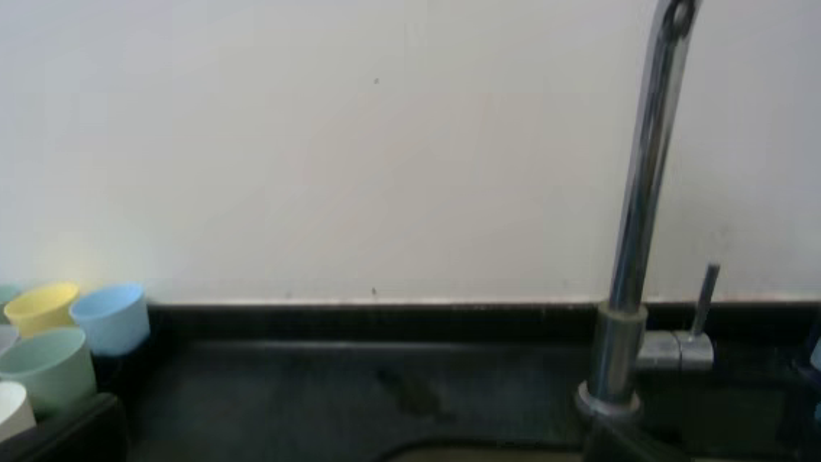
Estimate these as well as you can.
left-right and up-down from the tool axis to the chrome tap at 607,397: right: 8.5 in / down: 8.7 in
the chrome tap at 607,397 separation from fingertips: 15.4 in
